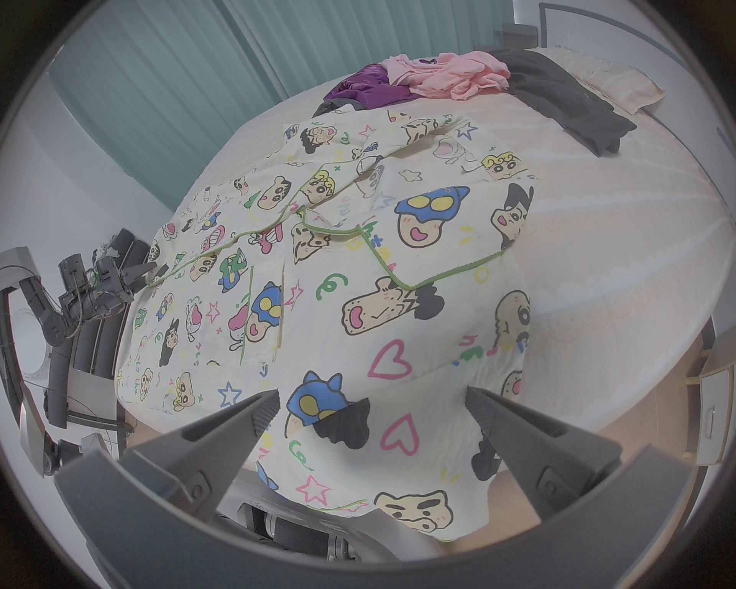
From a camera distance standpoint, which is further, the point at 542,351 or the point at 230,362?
the point at 230,362

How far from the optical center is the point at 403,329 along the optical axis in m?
0.11

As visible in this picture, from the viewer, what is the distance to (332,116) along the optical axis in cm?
23.2

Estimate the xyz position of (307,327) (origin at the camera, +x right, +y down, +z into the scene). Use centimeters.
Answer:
(-3.9, 2.1, 12.6)

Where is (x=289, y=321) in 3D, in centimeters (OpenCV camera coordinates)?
(-5.4, 1.8, 13.4)

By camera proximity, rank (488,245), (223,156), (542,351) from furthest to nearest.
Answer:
(223,156) → (488,245) → (542,351)

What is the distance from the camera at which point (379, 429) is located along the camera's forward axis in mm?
91

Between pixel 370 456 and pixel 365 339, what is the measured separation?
6.4cm

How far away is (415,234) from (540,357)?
0.11 m

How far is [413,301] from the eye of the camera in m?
0.11

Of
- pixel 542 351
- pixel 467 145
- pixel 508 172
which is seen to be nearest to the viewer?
pixel 542 351

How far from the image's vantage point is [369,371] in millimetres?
102

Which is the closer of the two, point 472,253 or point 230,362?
point 472,253

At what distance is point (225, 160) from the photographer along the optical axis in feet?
1.63

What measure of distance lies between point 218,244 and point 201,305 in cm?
9.1

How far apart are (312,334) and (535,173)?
24.3 centimetres

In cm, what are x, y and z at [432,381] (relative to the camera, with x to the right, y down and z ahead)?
(3.3, 4.3, 9.2)

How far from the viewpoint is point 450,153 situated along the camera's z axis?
0.18 m

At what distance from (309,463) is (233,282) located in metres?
0.17

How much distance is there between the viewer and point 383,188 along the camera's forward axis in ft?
0.51

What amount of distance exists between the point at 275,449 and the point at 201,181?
82.9 cm

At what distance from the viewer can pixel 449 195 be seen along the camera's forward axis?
121 mm
